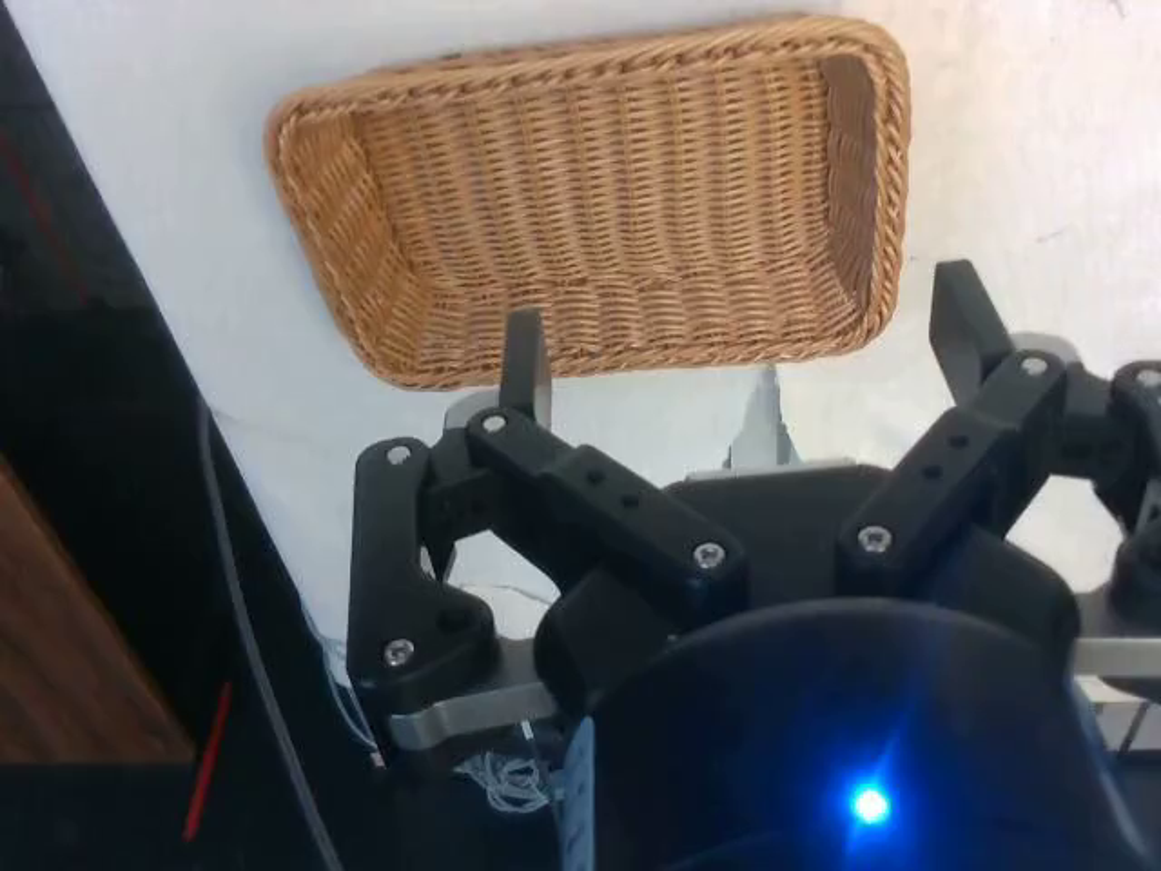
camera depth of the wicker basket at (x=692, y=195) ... 58.6cm
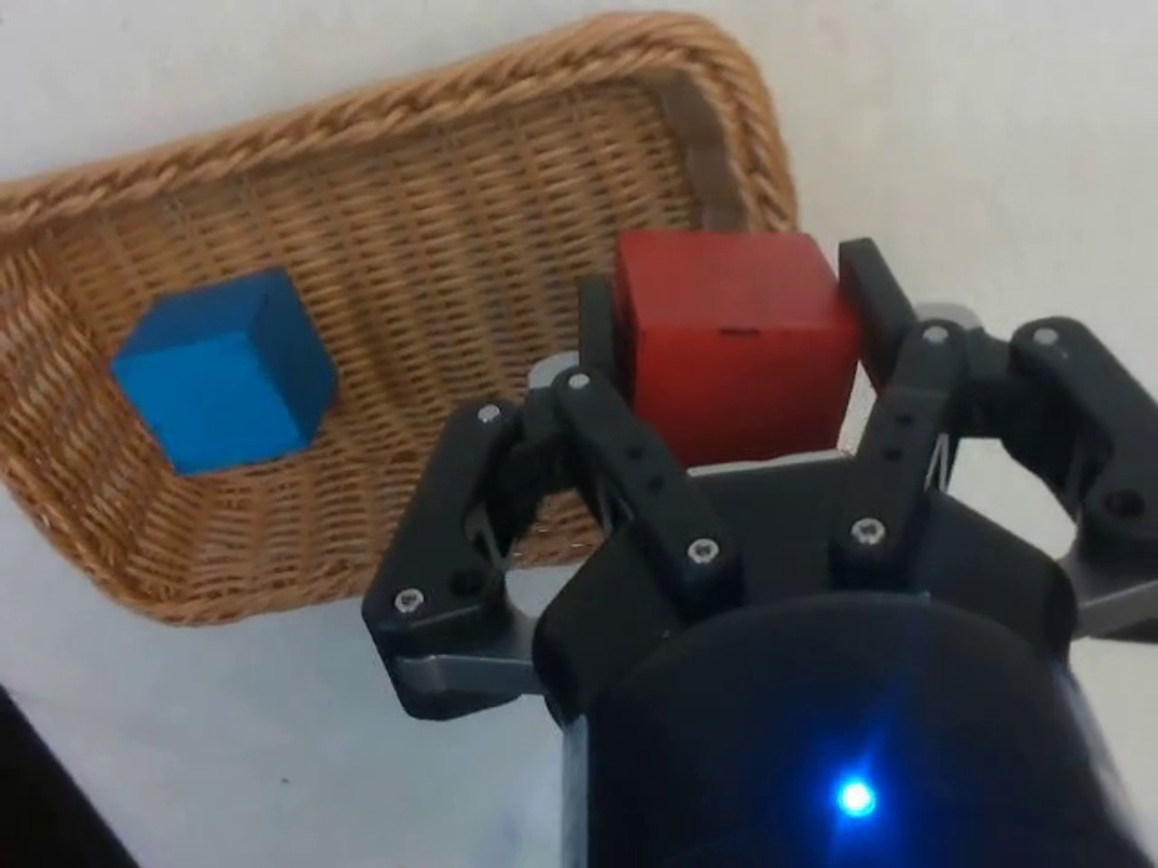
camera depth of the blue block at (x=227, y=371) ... 36.4cm
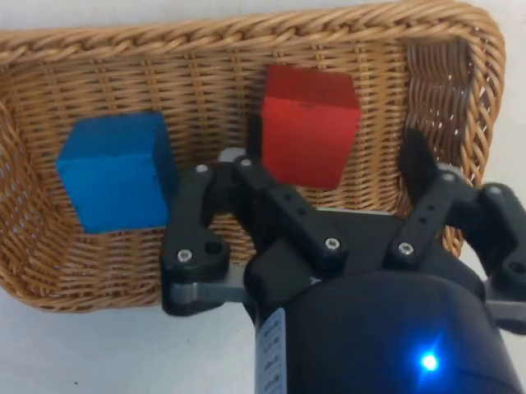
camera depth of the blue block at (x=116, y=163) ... 25.7cm
